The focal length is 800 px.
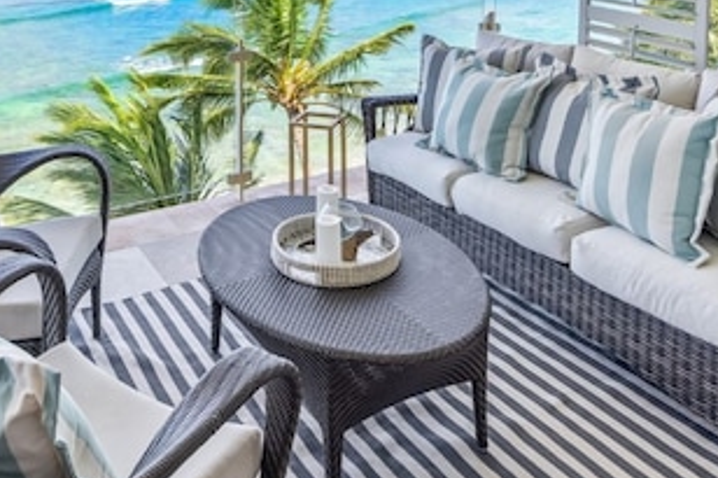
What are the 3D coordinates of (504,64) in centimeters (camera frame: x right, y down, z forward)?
(65, -78, 354)

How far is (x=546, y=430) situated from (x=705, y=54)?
86.6 inches

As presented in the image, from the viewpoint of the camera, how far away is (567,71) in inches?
130

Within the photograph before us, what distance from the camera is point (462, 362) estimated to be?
2209 millimetres

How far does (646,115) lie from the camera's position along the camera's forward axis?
8.79 ft

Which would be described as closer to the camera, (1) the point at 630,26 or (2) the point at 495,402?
(2) the point at 495,402

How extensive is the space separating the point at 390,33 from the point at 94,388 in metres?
3.94

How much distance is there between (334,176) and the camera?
15.1 feet

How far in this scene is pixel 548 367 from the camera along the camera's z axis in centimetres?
279

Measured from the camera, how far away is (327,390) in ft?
6.67

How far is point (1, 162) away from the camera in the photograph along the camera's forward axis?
2692 mm

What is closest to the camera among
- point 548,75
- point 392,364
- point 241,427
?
point 241,427

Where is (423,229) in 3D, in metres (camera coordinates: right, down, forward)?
(0.21, -0.03, 2.65)

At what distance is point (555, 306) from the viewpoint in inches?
115

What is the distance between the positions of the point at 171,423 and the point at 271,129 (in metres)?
3.76

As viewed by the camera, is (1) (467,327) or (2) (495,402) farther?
(2) (495,402)

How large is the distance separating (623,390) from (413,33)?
123 inches

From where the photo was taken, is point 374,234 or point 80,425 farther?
point 374,234

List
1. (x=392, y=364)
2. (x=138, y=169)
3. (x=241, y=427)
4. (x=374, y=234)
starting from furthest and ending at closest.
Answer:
1. (x=138, y=169)
2. (x=374, y=234)
3. (x=392, y=364)
4. (x=241, y=427)

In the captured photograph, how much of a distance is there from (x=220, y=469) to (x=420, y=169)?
2140 millimetres

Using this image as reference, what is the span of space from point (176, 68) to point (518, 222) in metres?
2.57

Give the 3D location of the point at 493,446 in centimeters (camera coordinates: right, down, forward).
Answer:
(39, 60, 238)

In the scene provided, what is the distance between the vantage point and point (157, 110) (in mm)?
4778
